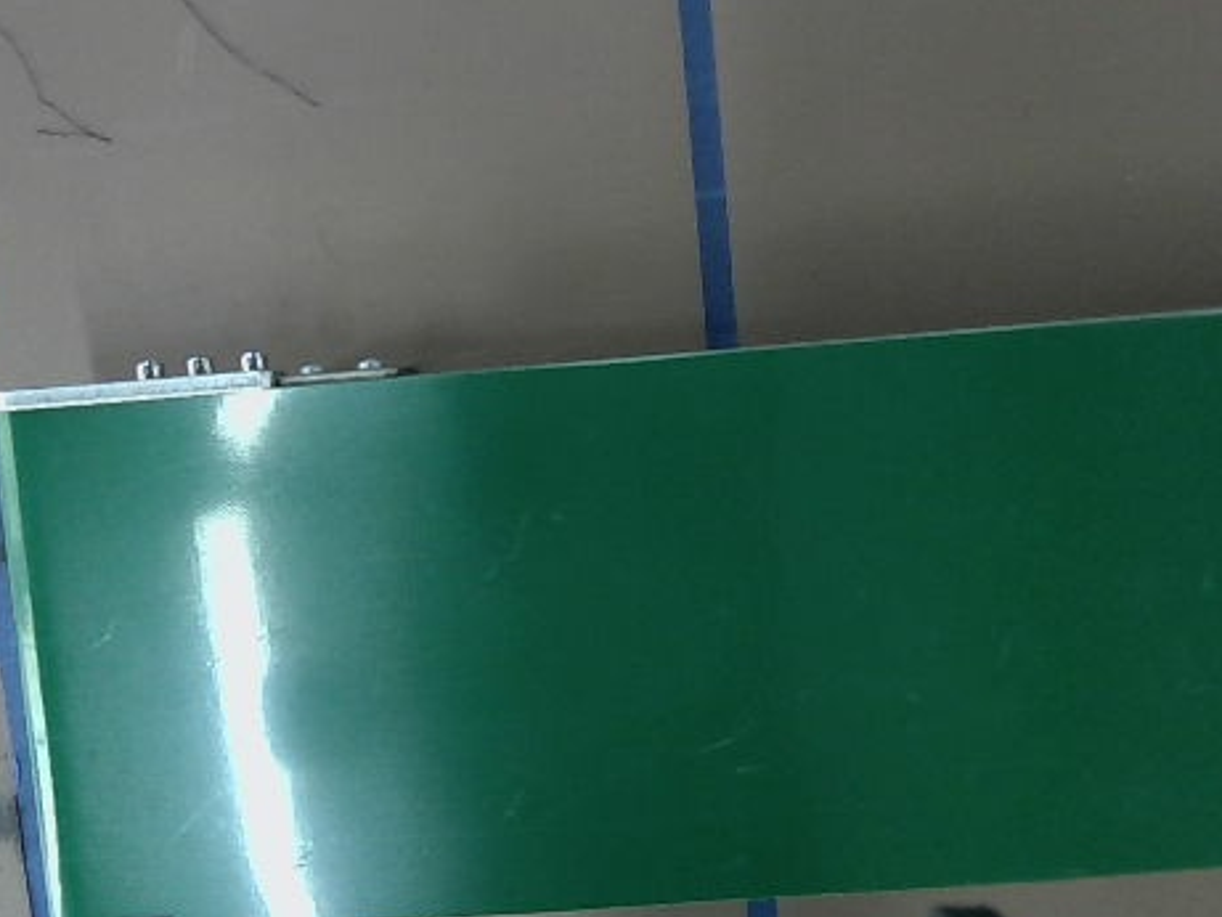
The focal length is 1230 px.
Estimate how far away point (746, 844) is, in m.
0.335
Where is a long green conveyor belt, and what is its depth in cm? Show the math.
Position in the image: (884, 610)
Edges: (641, 362), (682, 899)
Size in pixels = sqrt((682 - 641)^2 + (899 - 362)^2) = 539 px
Actual size ≈ 14.7 cm
Distance from the camera = focal length * actual size / size in pixels = 1230 * 14.7 / 539 = 33.5 cm
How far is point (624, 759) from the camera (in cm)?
33.5
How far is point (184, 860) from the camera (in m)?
0.340
